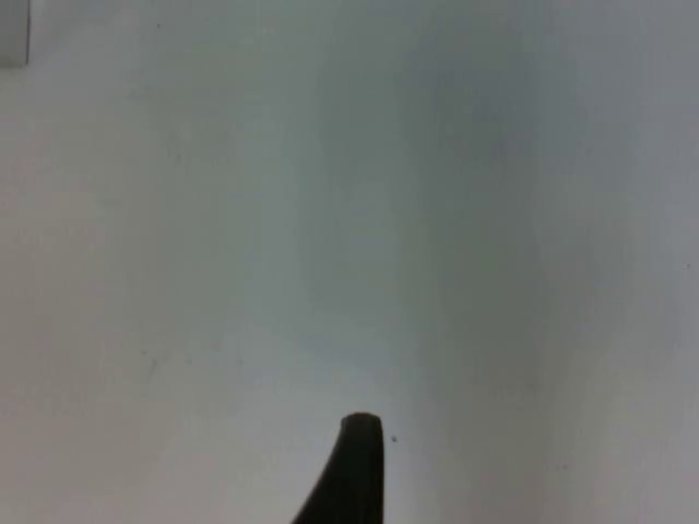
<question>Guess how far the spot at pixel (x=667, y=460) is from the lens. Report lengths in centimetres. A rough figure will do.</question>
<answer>Around 28cm.</answer>
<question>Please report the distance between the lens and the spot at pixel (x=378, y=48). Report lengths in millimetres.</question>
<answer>Around 306mm.</answer>
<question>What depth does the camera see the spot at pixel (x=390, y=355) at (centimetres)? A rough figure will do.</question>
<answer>Around 30cm.</answer>
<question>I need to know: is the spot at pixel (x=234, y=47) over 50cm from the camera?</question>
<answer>No.</answer>
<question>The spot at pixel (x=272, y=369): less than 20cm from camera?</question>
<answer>No.</answer>
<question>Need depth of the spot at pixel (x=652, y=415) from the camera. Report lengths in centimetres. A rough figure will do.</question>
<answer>Around 29cm.</answer>
